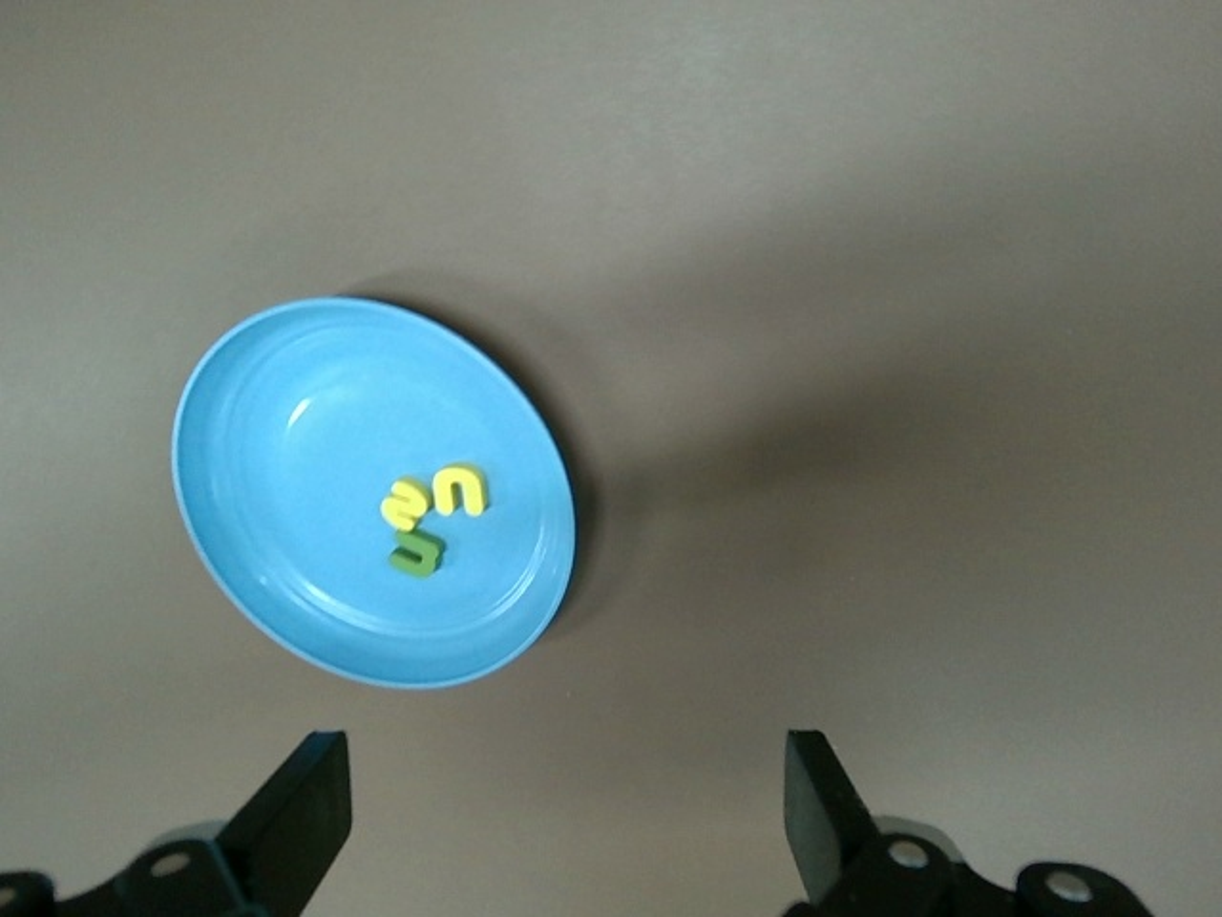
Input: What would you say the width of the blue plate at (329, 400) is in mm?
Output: 196
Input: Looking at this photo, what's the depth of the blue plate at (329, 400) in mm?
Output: 347
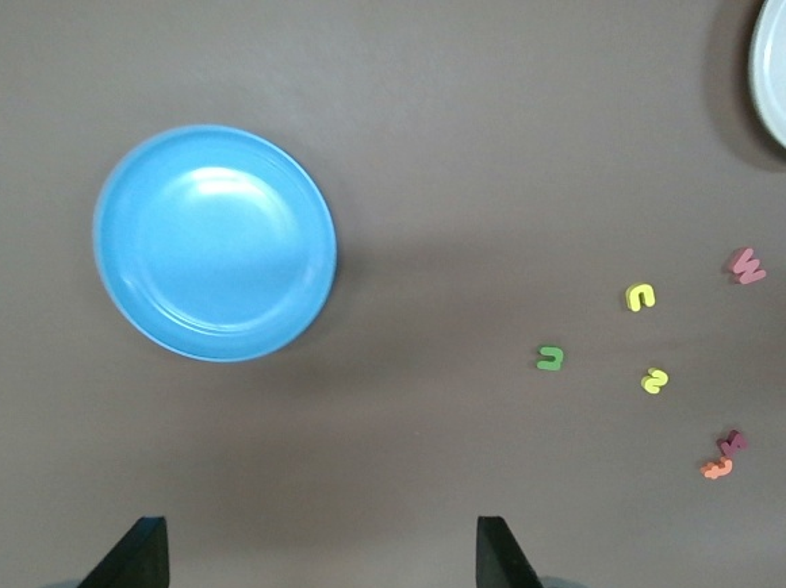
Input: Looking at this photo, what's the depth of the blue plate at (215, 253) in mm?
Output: 457
